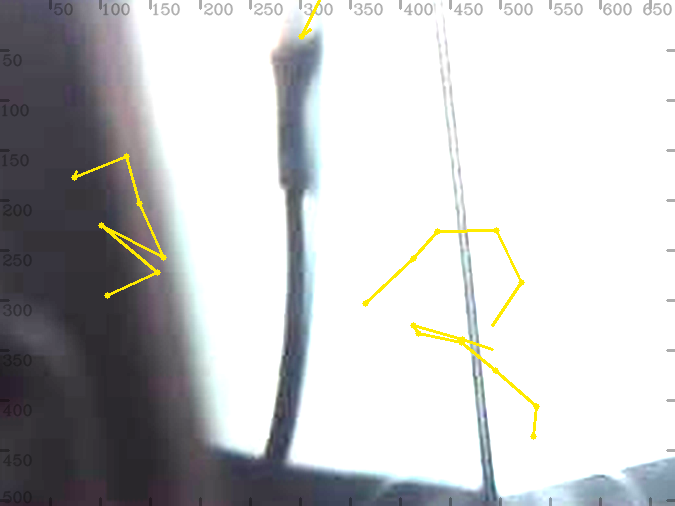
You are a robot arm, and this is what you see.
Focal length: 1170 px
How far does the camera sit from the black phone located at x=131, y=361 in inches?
4.3 inches
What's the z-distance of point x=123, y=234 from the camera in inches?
4.3 inches
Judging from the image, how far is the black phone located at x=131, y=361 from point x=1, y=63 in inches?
1.1 inches
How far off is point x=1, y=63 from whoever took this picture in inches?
4.2 inches
